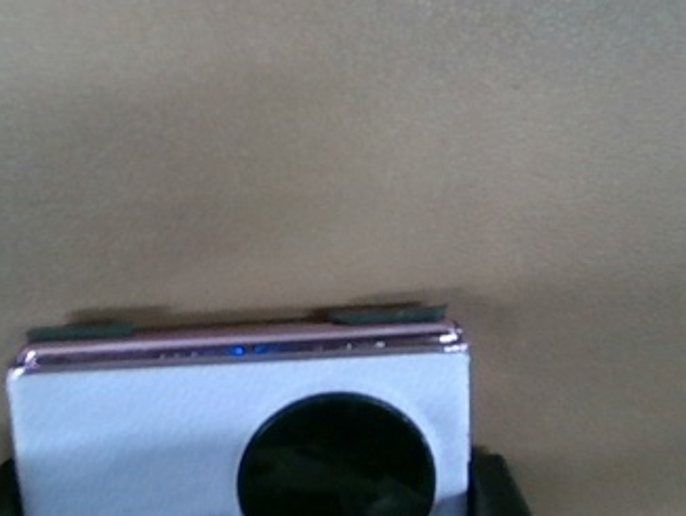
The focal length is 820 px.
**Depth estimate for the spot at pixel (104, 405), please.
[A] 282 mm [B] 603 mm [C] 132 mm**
C

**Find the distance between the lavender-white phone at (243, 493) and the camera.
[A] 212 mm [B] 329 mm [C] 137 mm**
C

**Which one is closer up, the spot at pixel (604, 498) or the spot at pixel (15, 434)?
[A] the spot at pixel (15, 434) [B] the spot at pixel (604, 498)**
A

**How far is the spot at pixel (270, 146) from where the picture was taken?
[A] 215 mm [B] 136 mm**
B

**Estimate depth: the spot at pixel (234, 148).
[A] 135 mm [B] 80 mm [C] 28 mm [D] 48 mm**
A

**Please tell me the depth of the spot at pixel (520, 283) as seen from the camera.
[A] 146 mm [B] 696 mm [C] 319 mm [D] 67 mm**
A

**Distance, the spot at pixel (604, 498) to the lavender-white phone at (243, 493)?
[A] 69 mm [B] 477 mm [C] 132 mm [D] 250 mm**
A

